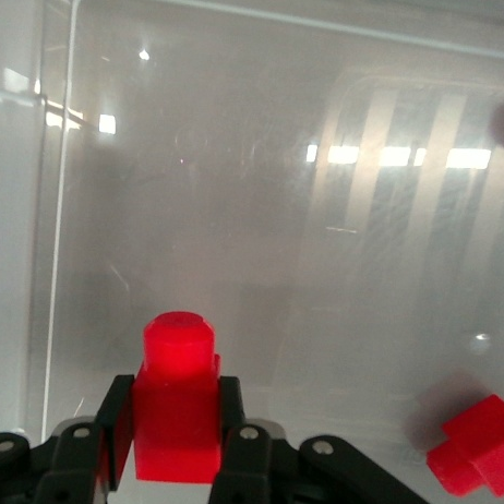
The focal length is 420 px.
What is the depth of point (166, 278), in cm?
23.4
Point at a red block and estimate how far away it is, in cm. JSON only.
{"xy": [177, 410], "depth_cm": 14.5}
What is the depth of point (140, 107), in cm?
21.3
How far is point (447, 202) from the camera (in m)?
0.225
